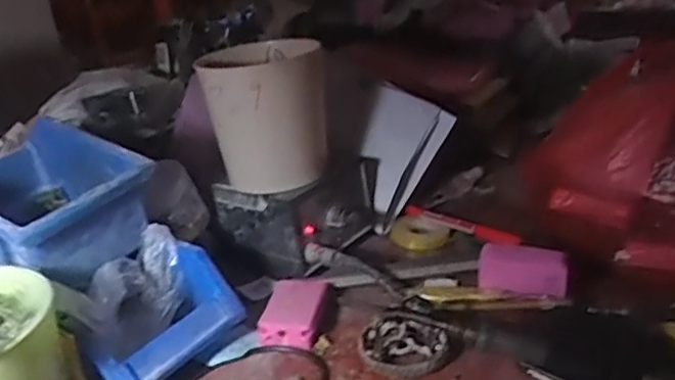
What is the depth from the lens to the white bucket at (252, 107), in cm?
60.5
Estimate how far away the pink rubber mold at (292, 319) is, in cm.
54.5
